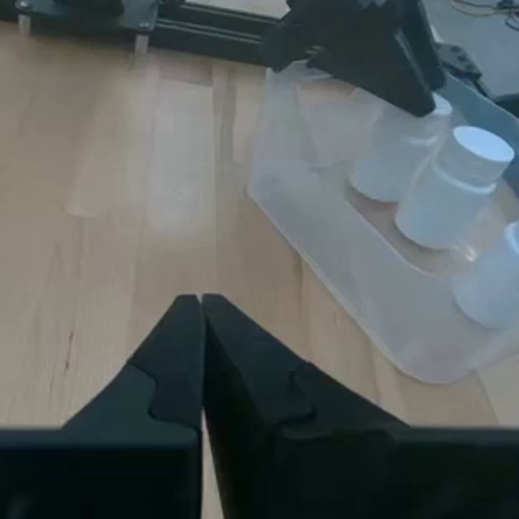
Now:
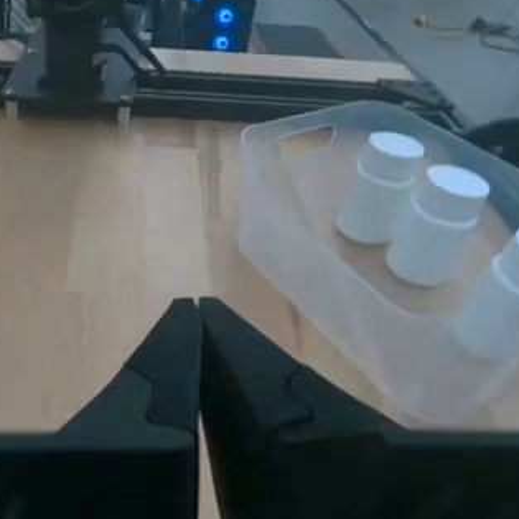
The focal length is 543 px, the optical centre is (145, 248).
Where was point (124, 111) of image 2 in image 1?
[142, 39]
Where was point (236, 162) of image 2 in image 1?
[255, 104]
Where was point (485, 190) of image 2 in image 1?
[510, 156]
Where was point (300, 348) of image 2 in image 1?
[301, 296]
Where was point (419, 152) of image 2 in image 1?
[446, 111]
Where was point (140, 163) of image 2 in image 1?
[154, 96]
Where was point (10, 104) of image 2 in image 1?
[23, 19]
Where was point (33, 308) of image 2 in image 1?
[32, 228]
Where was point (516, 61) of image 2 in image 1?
out of view
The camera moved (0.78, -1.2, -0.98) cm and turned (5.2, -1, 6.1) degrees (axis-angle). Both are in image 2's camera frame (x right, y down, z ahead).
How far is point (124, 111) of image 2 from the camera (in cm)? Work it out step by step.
In image 1: (142, 39)
Lens distortion: small
Without the rotation = (142, 39) rotated by (-5.2, 1, -6.1) degrees = (132, 95)
Parallax in y = 95 - 111 = -16 px
Pixels from centre = 95 - 248 = -153 px
Depth = (focal length · move down - pixels from centre · move ahead) / parallax = (543 · (-1.2) - (-153) · (-0.98)) / (-16) = (-651.6 - 149.94) / (-16) = -801.54 / (-16) = 50.1 cm
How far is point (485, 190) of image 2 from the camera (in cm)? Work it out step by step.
In image 1: (510, 156)
Lens distortion: small
Without the rotation = (510, 156) rotated by (-5.2, 1, -6.1) degrees = (509, 167)
Parallax in x = 509 - 485 = 24 px
Pixels from centre = 509 - 145 = 364 px
Depth = (focal length · move right - pixels from centre · move ahead) / parallax = (543 · 0.78 - 364 · (-0.98)) / 24 = (423.54 - (-356.72)) / 24 = 780.26 / 24 = 32.5 cm
